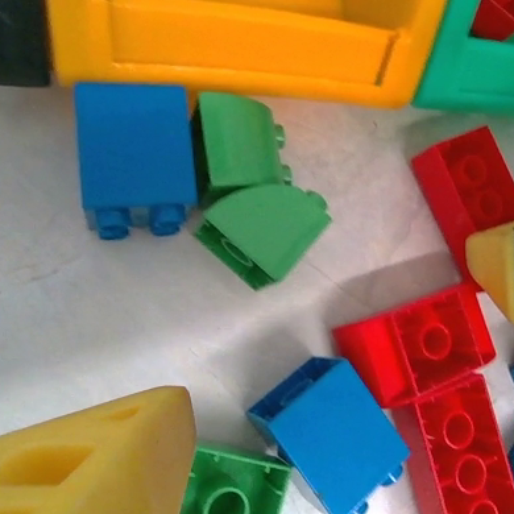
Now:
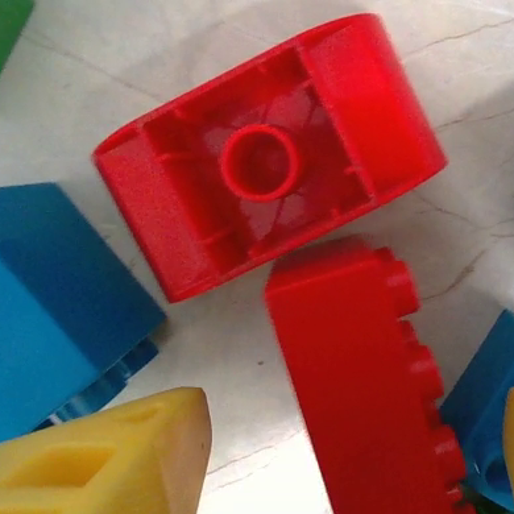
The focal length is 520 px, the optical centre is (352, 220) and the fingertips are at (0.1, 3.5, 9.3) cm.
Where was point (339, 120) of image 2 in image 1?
[472, 329]
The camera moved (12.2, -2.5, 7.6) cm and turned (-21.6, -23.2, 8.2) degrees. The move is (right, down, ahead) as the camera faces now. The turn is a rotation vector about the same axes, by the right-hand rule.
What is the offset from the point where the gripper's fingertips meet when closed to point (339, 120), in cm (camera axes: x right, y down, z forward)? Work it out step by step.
Same point in image 1: (472, 329)
Lens distortion: small
With the camera's turn undone = (472, 329) rotated by (21.6, 23.2, -8.2) degrees = (737, 90)
Shift in x = 737 - 339 = 398 px
Pixels from centre = 737 - 352 = 385 px
Depth = (focal length * move right - pixels from centre * move ahead) / shift = (520 * 12.2 - 385 * 7.6) / 398 = (6344 - 2926) / 398 = 3418 / 398 = 8.6 cm
Right of the camera = (x - centre x) * depth / focal length = (339 - 352) * 8.6 / 520 = -0.2 cm
Down from the camera = (y - centre y) * depth / focal length = (120 - 220) * 8.6 / 520 = -1.7 cm
From the fingertips = (right, down, depth) - fingertips = (-0.2, -1.7, 8.6) - (0.1, 3.5, 9.3) = (-0.3, -5.2, -0.7) cm
Between the fingers? no
